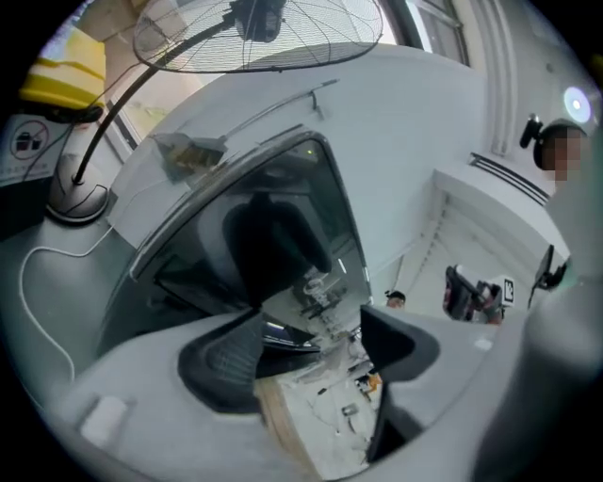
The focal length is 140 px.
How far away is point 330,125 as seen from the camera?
644 mm

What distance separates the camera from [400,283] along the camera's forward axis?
9.810 feet

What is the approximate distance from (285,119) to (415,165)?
1.144 m

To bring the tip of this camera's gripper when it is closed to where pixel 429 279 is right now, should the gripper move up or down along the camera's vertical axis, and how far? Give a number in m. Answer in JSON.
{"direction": "down", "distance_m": 0.726}

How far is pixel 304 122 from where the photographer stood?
60.2cm

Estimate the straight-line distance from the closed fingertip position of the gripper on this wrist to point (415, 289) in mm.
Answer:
3678

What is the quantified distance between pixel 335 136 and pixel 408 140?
648 mm

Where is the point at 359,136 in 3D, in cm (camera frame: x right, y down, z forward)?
(32.2, -61.9, 72.3)

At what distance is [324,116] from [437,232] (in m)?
2.276

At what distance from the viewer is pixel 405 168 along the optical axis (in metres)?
0.972

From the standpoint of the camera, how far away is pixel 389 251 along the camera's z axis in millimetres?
1778

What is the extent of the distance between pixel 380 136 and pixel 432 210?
4.595ft

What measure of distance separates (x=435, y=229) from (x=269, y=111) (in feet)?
8.056

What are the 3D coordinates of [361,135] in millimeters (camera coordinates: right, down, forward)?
(334, -632, 719)

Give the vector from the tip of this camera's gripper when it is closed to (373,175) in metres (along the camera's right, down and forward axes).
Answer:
(0.483, -0.517, 0.822)

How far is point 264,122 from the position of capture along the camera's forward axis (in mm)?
547

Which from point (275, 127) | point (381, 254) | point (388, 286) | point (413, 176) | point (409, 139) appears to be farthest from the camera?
point (388, 286)

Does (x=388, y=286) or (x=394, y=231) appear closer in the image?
(x=394, y=231)

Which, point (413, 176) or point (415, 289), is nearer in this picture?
point (413, 176)

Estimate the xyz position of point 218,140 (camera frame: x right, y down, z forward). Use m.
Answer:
(-0.359, -0.401, 0.457)

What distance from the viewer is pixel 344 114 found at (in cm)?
61.8

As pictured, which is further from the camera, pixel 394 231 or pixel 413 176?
pixel 394 231

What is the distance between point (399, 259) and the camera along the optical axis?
7.574ft

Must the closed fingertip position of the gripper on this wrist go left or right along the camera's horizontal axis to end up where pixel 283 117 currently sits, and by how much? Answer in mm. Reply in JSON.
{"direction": "left", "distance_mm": 119}

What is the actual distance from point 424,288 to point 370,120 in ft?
10.532

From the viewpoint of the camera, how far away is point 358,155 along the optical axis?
80.3cm

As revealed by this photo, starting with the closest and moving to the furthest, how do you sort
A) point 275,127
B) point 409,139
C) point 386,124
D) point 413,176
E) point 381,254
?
point 275,127 → point 386,124 → point 409,139 → point 413,176 → point 381,254
